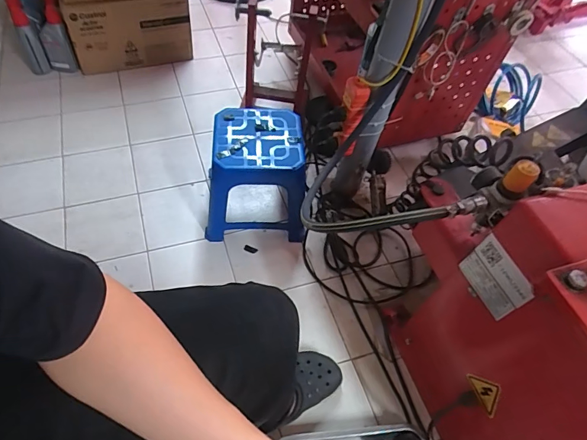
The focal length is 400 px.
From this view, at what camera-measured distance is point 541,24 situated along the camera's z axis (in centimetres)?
192.8

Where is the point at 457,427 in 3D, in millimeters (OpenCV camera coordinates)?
(331, 424, 850)

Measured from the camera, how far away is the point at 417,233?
795mm

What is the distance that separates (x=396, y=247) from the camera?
1.145 meters

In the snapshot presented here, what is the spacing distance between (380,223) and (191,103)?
3.449 feet

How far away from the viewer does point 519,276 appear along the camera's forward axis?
584 millimetres

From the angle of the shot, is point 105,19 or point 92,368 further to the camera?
point 105,19

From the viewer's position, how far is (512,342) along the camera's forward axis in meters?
1.189

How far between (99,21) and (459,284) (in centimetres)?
137.7

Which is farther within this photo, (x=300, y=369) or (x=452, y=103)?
(x=452, y=103)

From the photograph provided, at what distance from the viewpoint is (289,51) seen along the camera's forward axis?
4.827 ft

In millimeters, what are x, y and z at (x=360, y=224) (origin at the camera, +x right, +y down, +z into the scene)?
(96, 7, 599)

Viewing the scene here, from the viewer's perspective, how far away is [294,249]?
3.555ft

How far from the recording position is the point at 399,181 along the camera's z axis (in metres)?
1.215

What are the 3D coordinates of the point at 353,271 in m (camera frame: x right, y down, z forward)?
(0.154, 0.133, 1.062)

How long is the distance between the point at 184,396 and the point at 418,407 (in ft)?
2.387

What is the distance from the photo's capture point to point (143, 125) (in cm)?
129.9

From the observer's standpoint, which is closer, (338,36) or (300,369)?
(300,369)

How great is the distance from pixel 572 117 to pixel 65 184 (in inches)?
52.06

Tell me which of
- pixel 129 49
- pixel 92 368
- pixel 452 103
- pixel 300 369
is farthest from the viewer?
pixel 129 49

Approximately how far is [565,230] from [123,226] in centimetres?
97.3

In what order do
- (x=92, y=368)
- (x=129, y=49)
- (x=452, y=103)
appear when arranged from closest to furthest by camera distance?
1. (x=92, y=368)
2. (x=452, y=103)
3. (x=129, y=49)

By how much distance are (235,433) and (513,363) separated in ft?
3.402
